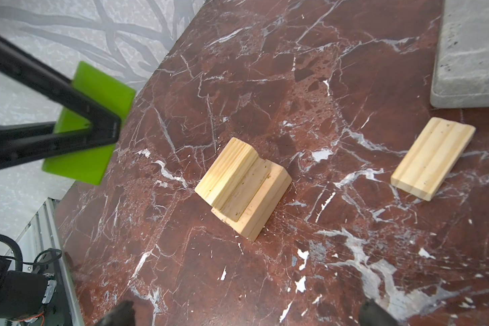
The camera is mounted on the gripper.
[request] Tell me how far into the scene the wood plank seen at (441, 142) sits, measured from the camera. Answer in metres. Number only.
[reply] 0.176
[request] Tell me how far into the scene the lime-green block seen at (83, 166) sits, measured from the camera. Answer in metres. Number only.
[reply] 0.134
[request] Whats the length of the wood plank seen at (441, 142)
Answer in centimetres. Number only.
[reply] 6.3
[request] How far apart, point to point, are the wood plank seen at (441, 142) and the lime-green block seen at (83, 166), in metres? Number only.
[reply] 0.253
